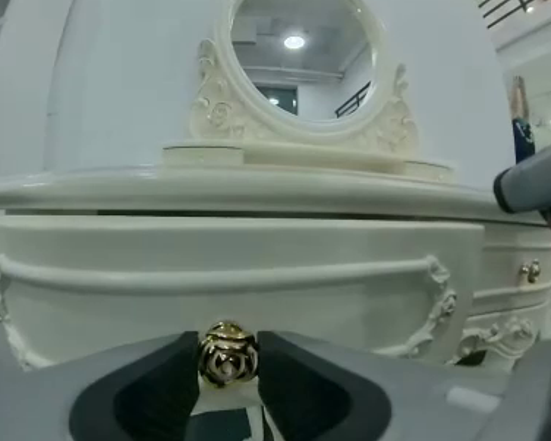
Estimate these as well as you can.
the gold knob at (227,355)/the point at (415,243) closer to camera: The gold knob at (227,355)
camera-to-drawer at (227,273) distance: 12.1 centimeters
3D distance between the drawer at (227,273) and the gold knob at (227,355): 4.4 centimeters
